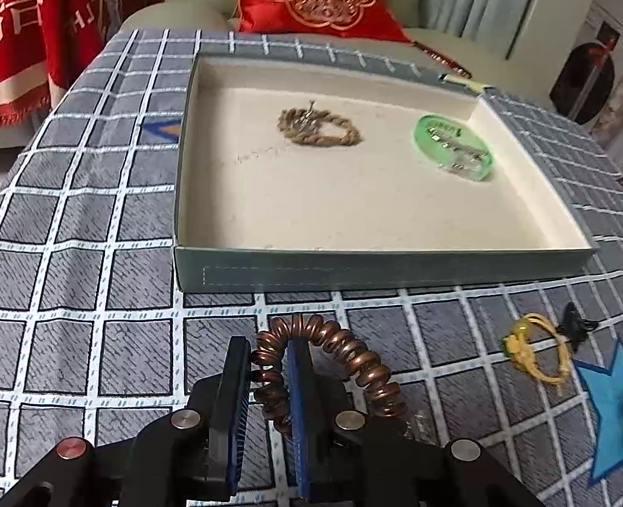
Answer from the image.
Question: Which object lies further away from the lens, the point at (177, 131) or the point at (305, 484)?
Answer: Comparing the point at (177, 131) with the point at (305, 484), the object at greater depth is the point at (177, 131).

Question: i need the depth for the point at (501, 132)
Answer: From where the picture was taken, the point at (501, 132) is about 0.32m away.

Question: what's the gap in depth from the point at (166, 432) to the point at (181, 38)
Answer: The front-to-back separation from the point at (166, 432) back to the point at (181, 38) is 0.29m.

